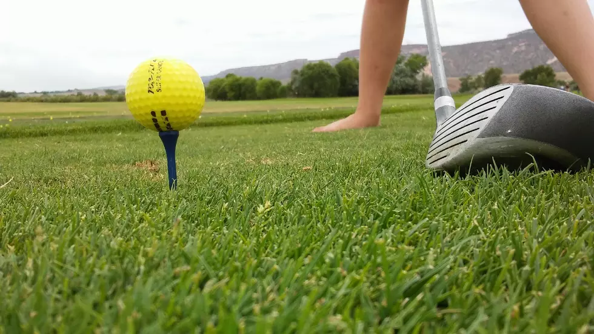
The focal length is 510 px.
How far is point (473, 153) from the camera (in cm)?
28.3
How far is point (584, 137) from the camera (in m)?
0.277
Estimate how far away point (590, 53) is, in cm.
33.9
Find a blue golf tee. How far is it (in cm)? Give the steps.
Position in the image: (170, 154)
Endpoints: (168, 131), (173, 188)
Size in the image = √((173 - 168)² + (188 - 131)²) = 57 px
Actual size ≈ 3.1 cm
Depth = focal length · actual size / size in the image = 510 · 3.1 / 57 = 27.7 cm
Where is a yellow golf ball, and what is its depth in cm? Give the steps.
Position in the image: (165, 94)
Endpoints: (126, 84), (203, 104)
Size in the image = √((203 - 126)² + (104 - 84)²) = 80 px
Actual size ≈ 4.3 cm
Depth = focal length · actual size / size in the image = 510 · 4.3 / 80 = 27.4 cm
